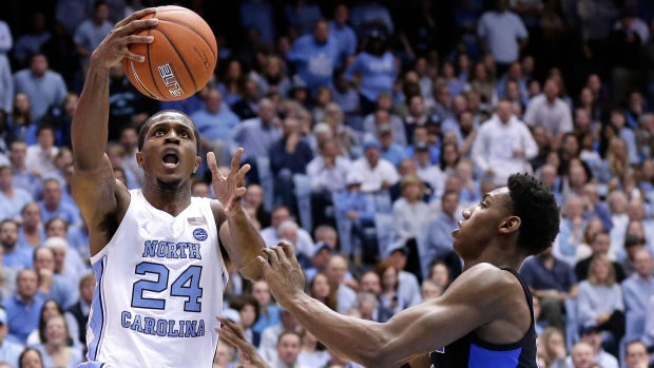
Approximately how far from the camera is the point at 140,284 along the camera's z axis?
16.3ft

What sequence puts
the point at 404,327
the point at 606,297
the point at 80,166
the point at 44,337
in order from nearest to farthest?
the point at 404,327
the point at 80,166
the point at 44,337
the point at 606,297

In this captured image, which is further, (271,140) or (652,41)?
(652,41)

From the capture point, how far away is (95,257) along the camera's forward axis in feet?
16.5

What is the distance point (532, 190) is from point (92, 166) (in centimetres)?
192

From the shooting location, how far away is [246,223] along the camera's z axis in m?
4.90

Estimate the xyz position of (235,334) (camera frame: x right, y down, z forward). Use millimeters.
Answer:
(-369, 610, 4422)

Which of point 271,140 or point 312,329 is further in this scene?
point 271,140

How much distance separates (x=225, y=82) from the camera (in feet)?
47.1

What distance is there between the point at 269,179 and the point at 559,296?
3496mm

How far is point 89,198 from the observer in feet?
16.1

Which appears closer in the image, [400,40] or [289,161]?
[289,161]

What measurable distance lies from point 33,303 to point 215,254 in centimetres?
483

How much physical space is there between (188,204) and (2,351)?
4292mm

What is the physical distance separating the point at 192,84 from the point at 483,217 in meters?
1.58

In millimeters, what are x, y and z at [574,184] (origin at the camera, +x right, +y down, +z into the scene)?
(3091, 0, 13656)

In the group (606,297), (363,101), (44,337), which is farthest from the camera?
(363,101)

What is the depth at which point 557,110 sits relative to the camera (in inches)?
608

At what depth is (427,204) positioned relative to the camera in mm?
12508

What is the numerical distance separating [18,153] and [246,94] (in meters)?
3.64

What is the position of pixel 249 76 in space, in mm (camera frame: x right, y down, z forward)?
(-1016, -1410, 14320)

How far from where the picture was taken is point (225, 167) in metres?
12.2

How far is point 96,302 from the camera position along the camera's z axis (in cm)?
502
